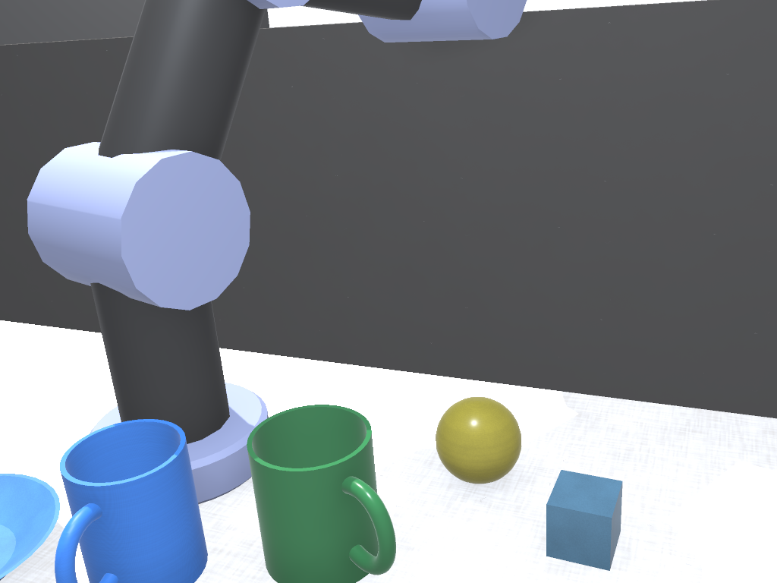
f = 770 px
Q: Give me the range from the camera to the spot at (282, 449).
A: 0.492 meters
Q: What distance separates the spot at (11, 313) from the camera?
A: 1.102 meters
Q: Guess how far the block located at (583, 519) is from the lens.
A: 0.449 meters
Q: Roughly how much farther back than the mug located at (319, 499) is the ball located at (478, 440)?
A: 0.080 meters
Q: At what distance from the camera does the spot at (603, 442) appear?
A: 0.582 meters
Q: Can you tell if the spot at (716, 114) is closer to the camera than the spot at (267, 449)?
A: no
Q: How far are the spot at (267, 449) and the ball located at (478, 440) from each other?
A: 0.138 meters
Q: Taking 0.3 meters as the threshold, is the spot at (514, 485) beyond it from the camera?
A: yes
